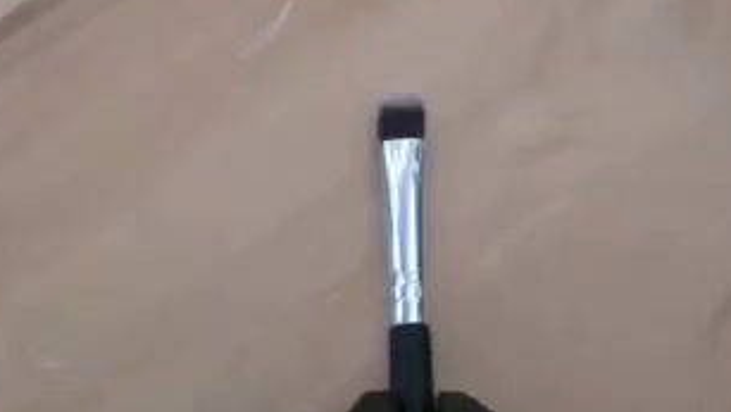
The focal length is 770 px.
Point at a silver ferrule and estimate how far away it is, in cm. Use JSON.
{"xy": [405, 148], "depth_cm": 11.0}
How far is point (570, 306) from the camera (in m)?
0.103
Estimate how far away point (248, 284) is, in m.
0.107
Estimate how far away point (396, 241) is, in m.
0.107
